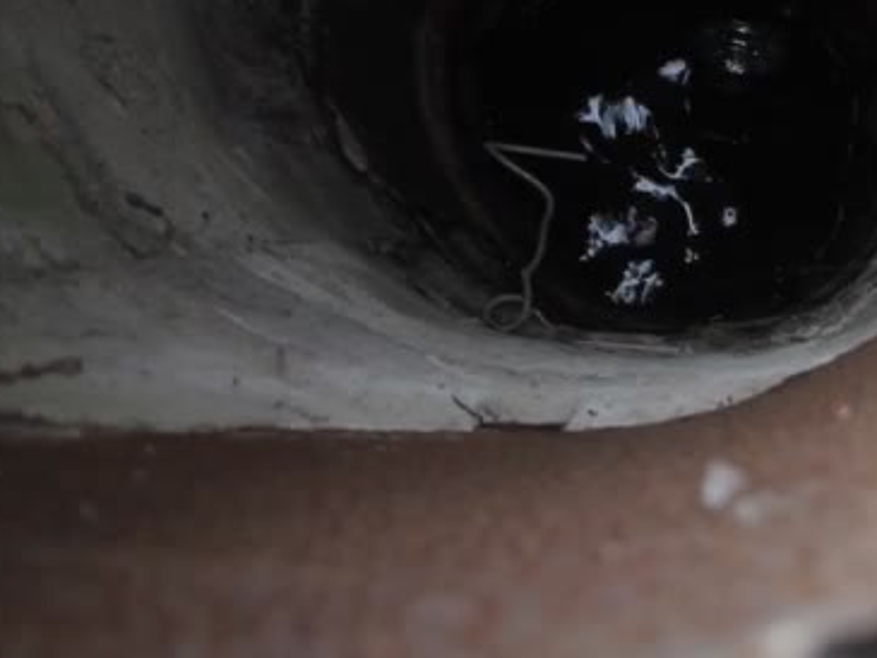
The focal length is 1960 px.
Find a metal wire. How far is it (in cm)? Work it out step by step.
Position in the image: (541, 241)
Opposite edges: (512, 332), (534, 147)
Apparent size = √((534 − 512)² + (332 − 147)²) = 186 px
Real size ≈ 32.0 cm
Depth = focal length × real size / apparent size = 1960 × 32.0 / 186 = 337.2 cm
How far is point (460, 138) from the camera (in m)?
3.33
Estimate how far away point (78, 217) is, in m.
2.43
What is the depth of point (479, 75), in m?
3.43
